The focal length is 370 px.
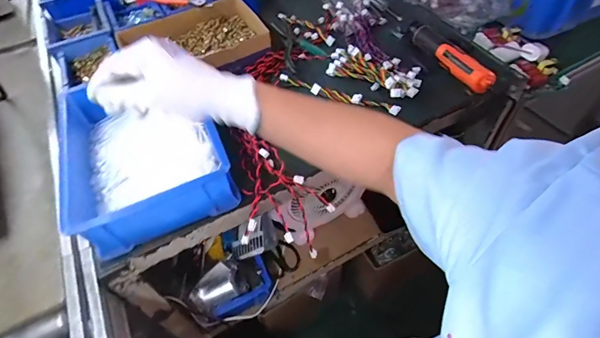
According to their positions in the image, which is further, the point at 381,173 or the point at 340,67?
the point at 340,67

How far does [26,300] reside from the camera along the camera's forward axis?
18.83 inches

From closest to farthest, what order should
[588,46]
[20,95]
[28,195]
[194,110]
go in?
1. [194,110]
2. [28,195]
3. [20,95]
4. [588,46]

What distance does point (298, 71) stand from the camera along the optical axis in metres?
0.704

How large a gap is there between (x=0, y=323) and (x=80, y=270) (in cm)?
10.5

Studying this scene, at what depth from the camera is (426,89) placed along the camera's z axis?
65.6 centimetres

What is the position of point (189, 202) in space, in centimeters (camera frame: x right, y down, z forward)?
(-14.3, 4.3, 47.3)

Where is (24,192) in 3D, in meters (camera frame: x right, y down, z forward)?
(-0.448, 0.038, 0.600)

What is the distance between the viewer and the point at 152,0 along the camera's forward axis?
0.802 meters

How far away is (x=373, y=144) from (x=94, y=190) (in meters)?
0.407

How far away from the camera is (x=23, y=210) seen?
57.3 cm

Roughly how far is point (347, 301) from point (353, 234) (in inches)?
14.48

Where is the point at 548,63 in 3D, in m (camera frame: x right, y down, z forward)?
(0.516, -0.218, 0.753)

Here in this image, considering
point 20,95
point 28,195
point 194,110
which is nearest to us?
point 194,110

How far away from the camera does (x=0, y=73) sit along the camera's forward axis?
0.826 m

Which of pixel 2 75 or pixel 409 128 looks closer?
pixel 409 128

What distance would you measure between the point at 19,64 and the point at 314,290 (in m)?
0.888

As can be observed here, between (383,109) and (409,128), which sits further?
(383,109)

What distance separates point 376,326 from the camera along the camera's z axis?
1131 millimetres

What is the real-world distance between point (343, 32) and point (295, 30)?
0.350 feet

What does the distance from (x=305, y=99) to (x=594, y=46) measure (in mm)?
1102

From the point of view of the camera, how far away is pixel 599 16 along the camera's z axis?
0.958 meters

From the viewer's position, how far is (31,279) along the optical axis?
494 mm
